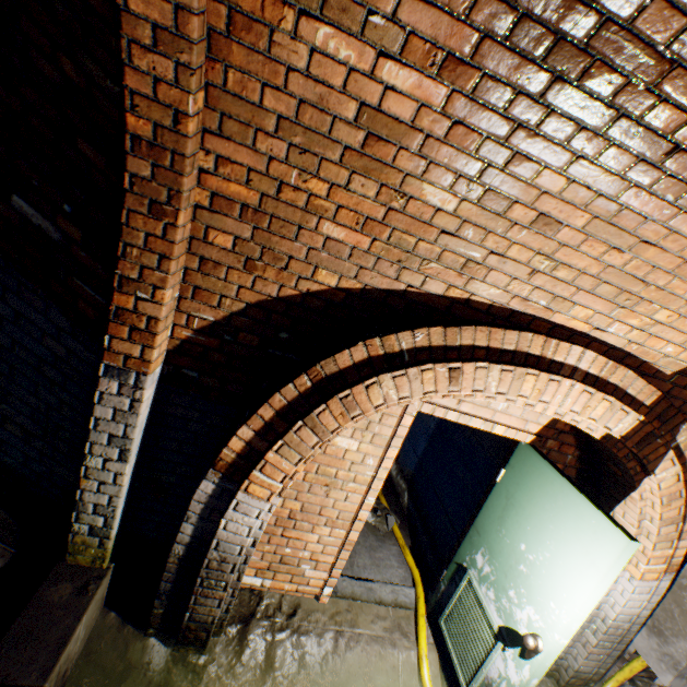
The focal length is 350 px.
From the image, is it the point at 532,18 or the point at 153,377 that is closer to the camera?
the point at 532,18

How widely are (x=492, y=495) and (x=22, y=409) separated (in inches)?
144

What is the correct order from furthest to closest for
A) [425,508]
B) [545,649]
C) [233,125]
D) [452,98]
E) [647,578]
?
[425,508]
[647,578]
[545,649]
[233,125]
[452,98]

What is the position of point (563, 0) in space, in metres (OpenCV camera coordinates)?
(0.69, -1.07, 1.10)

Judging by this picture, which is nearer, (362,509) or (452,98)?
(452,98)

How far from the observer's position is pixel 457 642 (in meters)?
2.98

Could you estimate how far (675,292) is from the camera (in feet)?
6.66

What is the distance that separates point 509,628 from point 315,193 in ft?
10.8

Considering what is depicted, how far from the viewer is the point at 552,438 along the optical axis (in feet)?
9.91

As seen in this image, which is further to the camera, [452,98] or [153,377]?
[153,377]

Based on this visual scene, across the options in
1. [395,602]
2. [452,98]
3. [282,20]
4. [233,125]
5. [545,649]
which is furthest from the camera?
[395,602]

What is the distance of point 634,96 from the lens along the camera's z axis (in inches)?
51.0

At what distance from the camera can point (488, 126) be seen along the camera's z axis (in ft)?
4.81

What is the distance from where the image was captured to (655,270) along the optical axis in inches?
76.1

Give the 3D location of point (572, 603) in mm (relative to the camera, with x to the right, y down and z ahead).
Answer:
(1455, 1652, 2218)

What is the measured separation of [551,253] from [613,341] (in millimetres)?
908

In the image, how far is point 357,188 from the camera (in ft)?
5.72

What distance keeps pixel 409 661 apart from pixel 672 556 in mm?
2441

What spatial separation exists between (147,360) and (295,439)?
0.98 m

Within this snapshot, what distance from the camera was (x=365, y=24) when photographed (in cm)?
125

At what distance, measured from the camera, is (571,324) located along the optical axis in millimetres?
2257

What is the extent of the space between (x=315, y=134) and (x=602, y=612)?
4.47m

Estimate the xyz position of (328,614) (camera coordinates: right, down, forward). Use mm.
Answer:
(-141, 2456, 3152)
